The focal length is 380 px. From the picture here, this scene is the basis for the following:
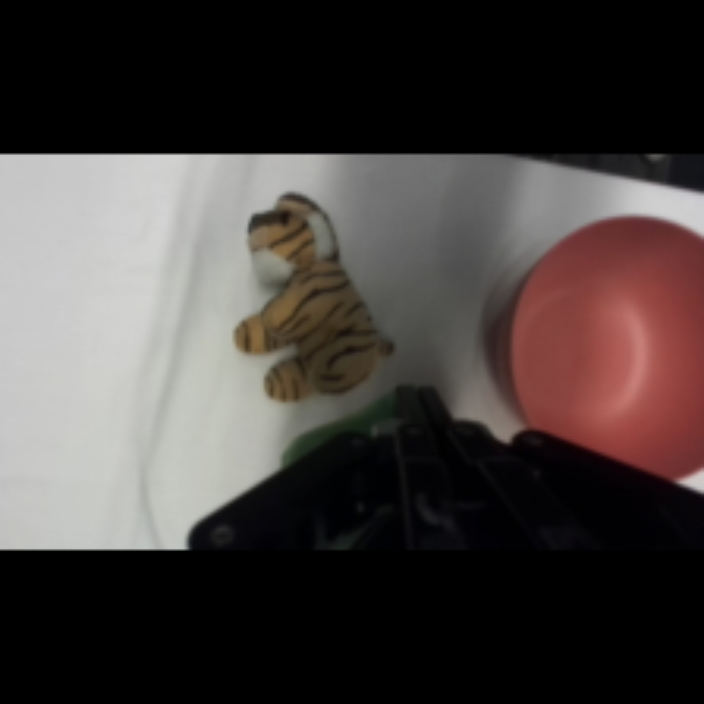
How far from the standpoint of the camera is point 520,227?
30.7 cm

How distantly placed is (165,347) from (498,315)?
0.260 meters

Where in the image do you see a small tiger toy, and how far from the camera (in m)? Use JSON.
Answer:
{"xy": [309, 306], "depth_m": 0.237}

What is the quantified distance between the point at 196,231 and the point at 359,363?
0.552 feet

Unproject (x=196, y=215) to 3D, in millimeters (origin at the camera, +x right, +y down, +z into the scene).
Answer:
(-119, -105, 291)

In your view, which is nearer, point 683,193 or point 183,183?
point 183,183

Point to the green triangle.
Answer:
[331, 432]

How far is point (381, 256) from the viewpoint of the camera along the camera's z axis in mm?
299

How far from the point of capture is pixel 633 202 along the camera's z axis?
31.4 centimetres

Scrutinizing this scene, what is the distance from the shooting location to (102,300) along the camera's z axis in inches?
11.21

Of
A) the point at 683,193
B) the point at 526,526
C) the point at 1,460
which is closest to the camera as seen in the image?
the point at 526,526

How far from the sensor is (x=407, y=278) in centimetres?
30.0

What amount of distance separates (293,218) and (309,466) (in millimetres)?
186

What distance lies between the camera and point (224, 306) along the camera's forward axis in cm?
29.1

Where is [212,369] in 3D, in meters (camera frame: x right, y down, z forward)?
(-0.106, 0.013, 0.290)

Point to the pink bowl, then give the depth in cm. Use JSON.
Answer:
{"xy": [605, 350], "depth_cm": 31.1}

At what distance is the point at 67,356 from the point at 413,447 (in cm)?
28.6

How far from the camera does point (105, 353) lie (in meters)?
0.284

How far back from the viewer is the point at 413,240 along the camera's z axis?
0.301 meters

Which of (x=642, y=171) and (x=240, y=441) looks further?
(x=642, y=171)
